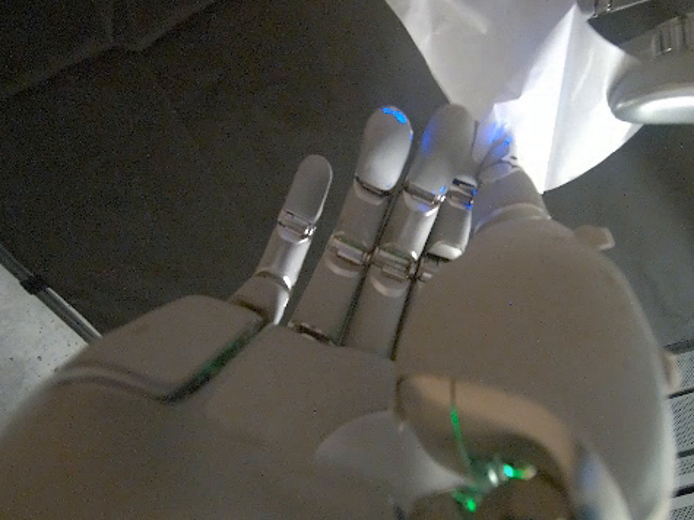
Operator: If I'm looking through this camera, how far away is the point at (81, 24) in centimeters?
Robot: The point at (81, 24) sits about 44.8 centimetres away.
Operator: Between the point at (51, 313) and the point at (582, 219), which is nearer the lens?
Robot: The point at (582, 219) is nearer.
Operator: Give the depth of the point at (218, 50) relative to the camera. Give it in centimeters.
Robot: 44.4 centimetres or so.
